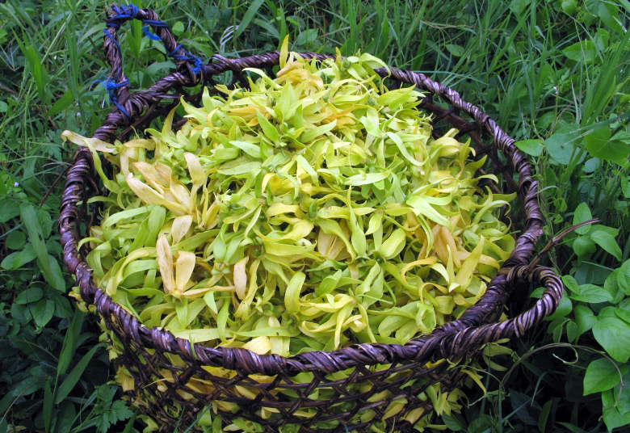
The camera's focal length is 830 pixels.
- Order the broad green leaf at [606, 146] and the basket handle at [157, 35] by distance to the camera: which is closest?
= broad green leaf
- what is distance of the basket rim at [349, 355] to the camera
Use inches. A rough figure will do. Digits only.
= 27
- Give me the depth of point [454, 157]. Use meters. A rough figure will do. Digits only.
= 0.94
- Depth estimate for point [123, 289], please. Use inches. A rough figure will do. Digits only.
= 30
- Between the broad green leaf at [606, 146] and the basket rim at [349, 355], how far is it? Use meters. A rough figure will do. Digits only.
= 0.32
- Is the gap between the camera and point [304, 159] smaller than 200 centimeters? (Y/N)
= Y
